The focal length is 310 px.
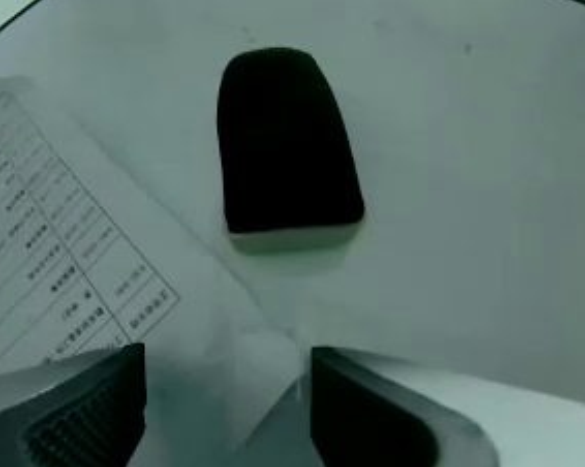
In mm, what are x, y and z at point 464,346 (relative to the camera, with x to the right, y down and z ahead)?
(67, 44, 118)

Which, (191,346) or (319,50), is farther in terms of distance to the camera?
(319,50)

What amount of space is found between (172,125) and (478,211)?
0.552 feet

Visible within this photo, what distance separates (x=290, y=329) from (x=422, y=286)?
5.6cm

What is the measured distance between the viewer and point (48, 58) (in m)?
0.212

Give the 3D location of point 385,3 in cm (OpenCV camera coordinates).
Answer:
(9.4, -20.2, 24.1)

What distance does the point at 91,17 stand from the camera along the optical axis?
0.248 metres

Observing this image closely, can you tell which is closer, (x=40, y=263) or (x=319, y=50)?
(x=40, y=263)

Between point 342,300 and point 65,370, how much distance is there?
99 mm

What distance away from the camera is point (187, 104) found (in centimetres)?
17.4

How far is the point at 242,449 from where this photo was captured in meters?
0.099

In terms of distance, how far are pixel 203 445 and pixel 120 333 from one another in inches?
2.09

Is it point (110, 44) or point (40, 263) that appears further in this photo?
point (110, 44)

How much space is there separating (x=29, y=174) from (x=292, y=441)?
193 millimetres

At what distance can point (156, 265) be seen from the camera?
0.412 feet

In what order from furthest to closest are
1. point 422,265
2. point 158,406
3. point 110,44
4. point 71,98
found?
point 110,44 → point 71,98 → point 422,265 → point 158,406

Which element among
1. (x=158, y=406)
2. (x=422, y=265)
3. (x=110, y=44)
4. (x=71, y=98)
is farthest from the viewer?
(x=110, y=44)

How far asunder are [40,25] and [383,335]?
472 millimetres

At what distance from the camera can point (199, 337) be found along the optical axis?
0.114 metres

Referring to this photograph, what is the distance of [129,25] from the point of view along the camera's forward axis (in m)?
0.230

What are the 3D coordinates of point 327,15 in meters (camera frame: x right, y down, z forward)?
(0.037, -0.179, 0.228)

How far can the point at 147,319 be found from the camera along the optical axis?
115mm

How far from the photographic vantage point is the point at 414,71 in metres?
0.192
